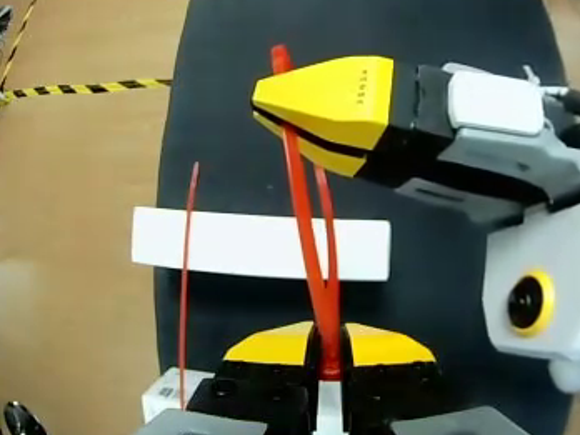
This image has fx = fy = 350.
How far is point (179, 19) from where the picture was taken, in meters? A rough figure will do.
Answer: around 1.33 m
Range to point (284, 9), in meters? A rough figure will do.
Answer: around 0.49 m
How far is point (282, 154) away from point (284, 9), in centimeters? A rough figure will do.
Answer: around 24 cm
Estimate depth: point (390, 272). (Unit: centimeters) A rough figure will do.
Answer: around 46 cm
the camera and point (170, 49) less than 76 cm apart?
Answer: no
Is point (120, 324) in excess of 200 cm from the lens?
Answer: no
